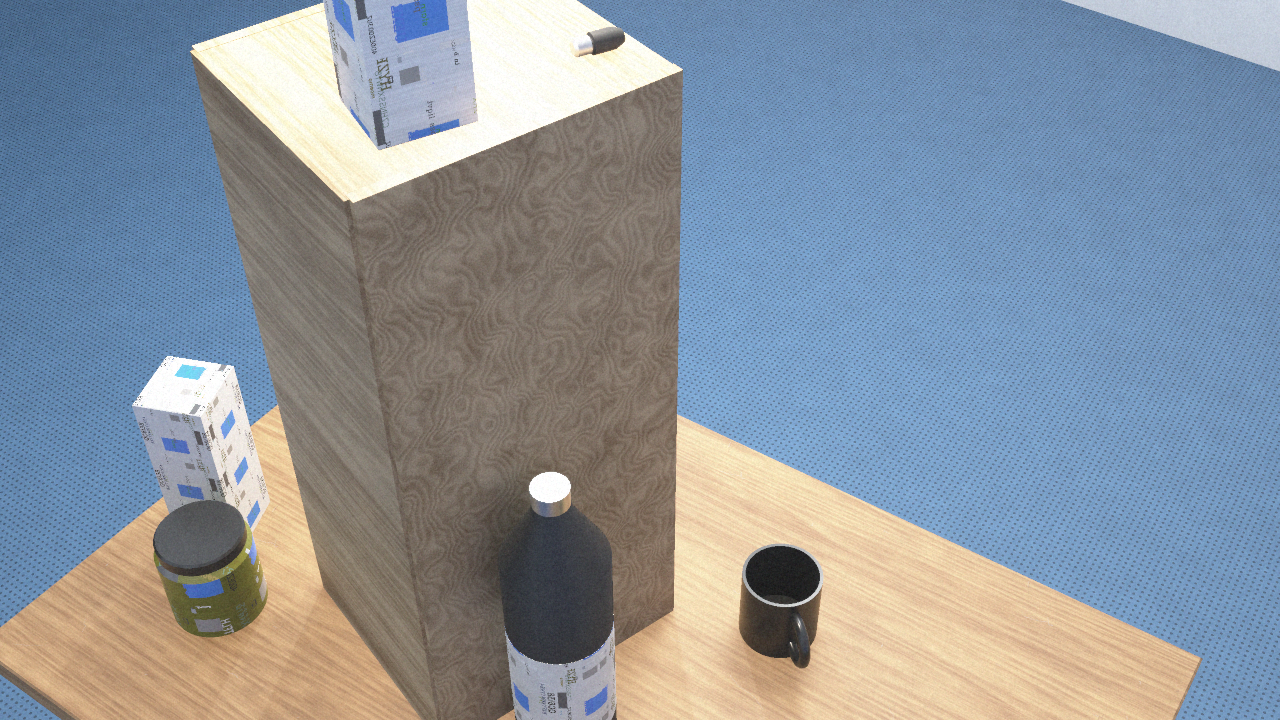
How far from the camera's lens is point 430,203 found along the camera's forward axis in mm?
863

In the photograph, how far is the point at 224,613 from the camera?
4.202 ft

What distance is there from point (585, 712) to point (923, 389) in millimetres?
1438

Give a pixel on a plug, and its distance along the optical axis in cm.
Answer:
[597,41], 94.0 cm

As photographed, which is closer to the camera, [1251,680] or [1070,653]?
[1070,653]

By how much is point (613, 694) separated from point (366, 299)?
460mm

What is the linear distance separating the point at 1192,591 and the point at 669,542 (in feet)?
3.95

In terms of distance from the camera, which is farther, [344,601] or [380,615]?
[344,601]

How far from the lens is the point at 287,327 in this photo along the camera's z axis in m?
1.05

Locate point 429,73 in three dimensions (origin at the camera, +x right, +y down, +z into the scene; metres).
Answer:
(-0.128, -0.174, 0.851)

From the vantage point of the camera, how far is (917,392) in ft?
8.05

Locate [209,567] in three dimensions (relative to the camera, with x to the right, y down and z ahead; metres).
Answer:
(-0.382, 0.184, 1.242)

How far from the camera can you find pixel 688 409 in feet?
7.95

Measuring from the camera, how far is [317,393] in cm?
106.2

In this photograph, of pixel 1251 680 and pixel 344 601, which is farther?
pixel 1251 680

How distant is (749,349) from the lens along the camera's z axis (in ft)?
8.33

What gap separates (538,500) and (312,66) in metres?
0.34

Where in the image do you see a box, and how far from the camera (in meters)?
(201, 437), 1.274 meters

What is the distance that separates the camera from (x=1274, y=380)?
2.47 meters
